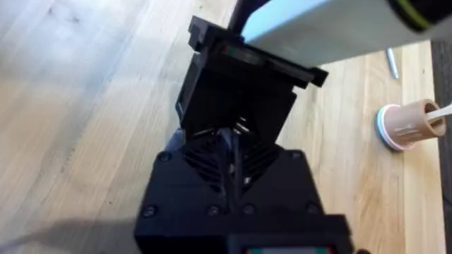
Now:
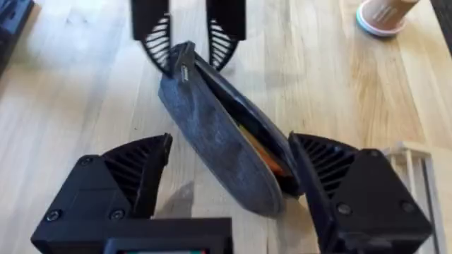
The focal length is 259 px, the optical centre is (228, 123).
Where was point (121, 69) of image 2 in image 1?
[110, 105]
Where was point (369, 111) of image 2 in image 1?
[366, 233]
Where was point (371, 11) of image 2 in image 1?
[394, 123]
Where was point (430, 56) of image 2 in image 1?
[425, 182]
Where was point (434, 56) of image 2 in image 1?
[429, 183]
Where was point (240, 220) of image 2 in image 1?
out of view
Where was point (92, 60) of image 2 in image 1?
[72, 78]
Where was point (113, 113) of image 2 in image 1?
[83, 170]
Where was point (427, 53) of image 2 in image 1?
[424, 178]
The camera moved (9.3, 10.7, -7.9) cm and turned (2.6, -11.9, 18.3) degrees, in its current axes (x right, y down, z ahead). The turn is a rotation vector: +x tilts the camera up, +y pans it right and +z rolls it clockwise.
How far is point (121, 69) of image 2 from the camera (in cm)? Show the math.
Same point in image 1: (110, 105)
Lens distortion: small
With the camera's turn undone = (110, 105) rotated by (-2.6, 11.9, -18.3) degrees = (171, 145)
Shift in y = 145 - 69 = 76 px
Pixels from centre = 145 - 123 = 22 px
Depth = (focal length · move down - pixels from centre · move ahead) / shift = (259 · 10.7 - 22 · (-7.9)) / 76 = (2771.3 - (-173.8)) / 76 = 2945.1 / 76 = 38.8 cm
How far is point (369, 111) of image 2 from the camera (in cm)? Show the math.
Same point in image 1: (366, 233)
Lens distortion: small
With the camera's turn undone = (366, 233) rotated by (-2.6, 11.9, -18.3) degrees = (485, 199)
Shift in x = 485 - 369 = 116 px
Pixels from centre = 485 - 228 = 257 px
Depth = (focal length · move right - pixels from centre · move ahead) / shift = (259 · 9.3 - 257 · (-7.9)) / 116 = (2408.7 - (-2030.3)) / 116 = 4439 / 116 = 38.3 cm
